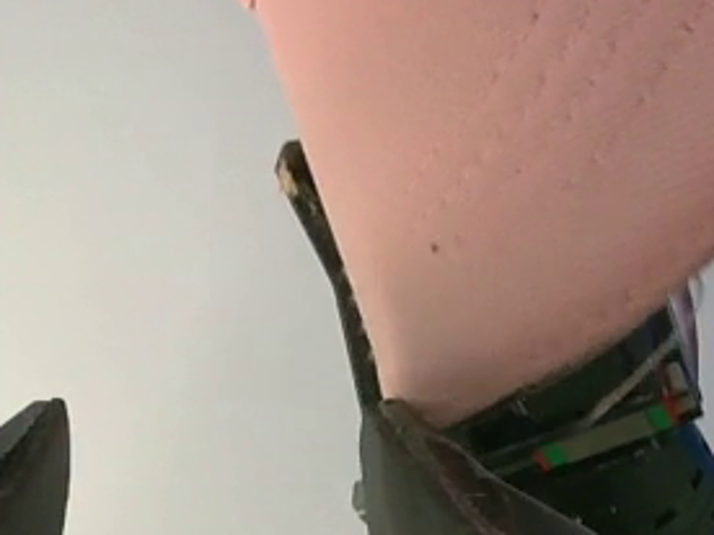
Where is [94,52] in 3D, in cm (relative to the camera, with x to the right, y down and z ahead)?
(-21.5, -17.6, 81.4)

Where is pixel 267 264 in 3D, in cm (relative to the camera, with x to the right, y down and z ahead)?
(-7.1, -0.2, 78.8)

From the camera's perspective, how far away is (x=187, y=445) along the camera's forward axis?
806 mm

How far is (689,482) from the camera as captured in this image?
24.9cm

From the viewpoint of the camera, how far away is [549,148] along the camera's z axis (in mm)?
109

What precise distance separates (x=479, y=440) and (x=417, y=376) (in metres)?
0.088

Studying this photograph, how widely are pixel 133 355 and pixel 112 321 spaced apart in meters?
0.033

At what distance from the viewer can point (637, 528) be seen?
232 millimetres

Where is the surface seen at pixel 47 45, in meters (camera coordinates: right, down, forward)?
(-0.258, -0.186, 0.823)

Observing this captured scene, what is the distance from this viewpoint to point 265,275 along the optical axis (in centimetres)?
78.9

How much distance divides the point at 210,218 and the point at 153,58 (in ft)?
0.453

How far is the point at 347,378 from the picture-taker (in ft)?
2.550

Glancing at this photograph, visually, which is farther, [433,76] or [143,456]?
[143,456]

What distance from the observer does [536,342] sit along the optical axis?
119 mm

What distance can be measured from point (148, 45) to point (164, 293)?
0.200m

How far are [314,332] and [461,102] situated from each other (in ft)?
2.212

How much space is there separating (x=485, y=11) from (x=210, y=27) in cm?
71.6

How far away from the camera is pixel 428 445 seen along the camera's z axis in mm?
121

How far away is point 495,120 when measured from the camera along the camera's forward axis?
0.364 feet
